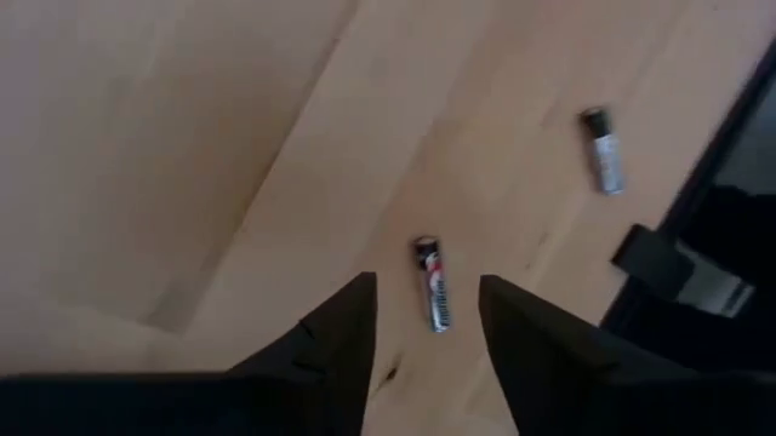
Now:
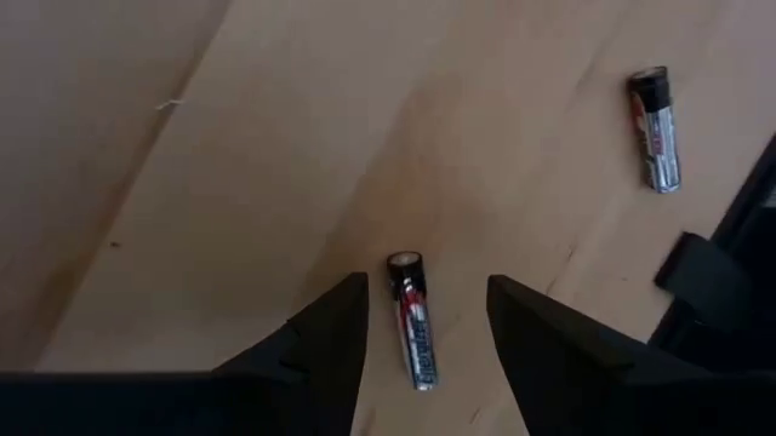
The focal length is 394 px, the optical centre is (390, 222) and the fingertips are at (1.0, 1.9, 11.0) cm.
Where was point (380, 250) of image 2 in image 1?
[407, 235]
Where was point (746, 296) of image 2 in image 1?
[686, 273]
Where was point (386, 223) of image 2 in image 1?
[411, 217]
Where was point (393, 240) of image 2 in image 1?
[416, 228]
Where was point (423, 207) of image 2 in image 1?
[436, 206]
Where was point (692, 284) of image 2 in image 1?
[641, 264]
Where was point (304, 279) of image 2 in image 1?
[358, 254]
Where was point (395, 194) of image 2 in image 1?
[417, 198]
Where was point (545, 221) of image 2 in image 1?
[522, 215]
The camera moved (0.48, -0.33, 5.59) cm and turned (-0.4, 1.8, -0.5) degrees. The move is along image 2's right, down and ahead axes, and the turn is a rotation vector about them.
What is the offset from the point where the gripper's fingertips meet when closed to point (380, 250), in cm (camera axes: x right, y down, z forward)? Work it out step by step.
Same point in image 1: (407, 235)
Lens distortion: small, but the point shifts too little to triangulate reliably
Depth ≈ 11.2 cm
Right of the camera = (x − centre x) × depth ÷ focal length = (380 − 390) × 11.2 ÷ 394 = -0.3 cm
Down from the camera = (y − centre y) × depth ÷ focal length = (250 − 222) × 11.2 ÷ 394 = 0.8 cm
From the fingertips = (right, down, depth) − fingertips = (-0.3, 0.8, 11.2) − (1.0, 1.9, 11.0) = (-1.3, -1.1, 0.2) cm
Would the fingertips close on that exact spot? maybe
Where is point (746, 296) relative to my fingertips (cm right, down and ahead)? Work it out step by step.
Same point in image 1: (686, 273)
Lens distortion: small
With the camera's turn undone = (686, 273) rotated by (0.4, -1.8, 0.5) degrees = (666, 272)
Disparity in x = 666 − 746 = -80 px
Pixels from centre = 666 − 390 = 276 px
Depth = (focal length × move right − pixels from centre × move ahead) ÷ disparity = (394 × 0.48 − 276 × 5.59) ÷ (-80) = (189.12 − 1542.84) ÷ (-80) = -1353.72 ÷ (-80) = 16.9 cm
Right of the camera ≈ 15.5 cm
Down from the camera ≈ 3.2 cm
From the fingertips = (right, down, depth) − fingertips = (15.5, 3.2, 16.9) − (1.0, 1.9, 11.0) = (14.5, 1.3, 5.9) cm
Would the fingertips close on that exact spot? no
